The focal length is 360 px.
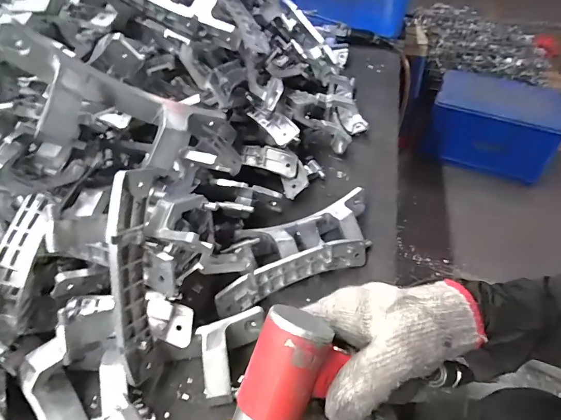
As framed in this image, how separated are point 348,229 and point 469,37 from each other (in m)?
2.366

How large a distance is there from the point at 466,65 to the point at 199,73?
2302 mm

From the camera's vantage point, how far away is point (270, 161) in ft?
1.398

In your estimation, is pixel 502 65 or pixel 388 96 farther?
pixel 502 65

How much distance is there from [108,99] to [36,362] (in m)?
0.192

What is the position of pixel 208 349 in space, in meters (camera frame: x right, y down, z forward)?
(-0.054, 0.105, 0.274)

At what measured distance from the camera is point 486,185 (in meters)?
1.661

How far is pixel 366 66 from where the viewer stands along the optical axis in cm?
71.5

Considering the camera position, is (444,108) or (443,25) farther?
(443,25)

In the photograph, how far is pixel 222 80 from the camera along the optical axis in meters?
0.358

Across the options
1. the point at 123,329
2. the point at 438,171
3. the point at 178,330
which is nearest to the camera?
the point at 123,329

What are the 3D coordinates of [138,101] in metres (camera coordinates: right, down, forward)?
(-0.107, -0.081, 0.272)

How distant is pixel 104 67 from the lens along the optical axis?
0.976 feet

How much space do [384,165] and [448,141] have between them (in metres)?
1.394

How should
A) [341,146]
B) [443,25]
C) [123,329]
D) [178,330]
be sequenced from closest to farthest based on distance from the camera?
1. [123,329]
2. [178,330]
3. [341,146]
4. [443,25]

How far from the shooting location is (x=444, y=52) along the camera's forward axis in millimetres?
2148

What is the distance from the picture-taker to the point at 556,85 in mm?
2139

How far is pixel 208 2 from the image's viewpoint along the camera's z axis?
33.2cm

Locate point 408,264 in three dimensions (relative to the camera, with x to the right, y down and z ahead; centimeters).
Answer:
(47.5, 20.5, 134.6)

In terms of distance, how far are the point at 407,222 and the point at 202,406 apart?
1388 mm

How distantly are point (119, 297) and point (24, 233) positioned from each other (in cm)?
9.7

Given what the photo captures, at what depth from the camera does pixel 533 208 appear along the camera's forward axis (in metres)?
1.603

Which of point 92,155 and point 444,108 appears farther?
point 444,108
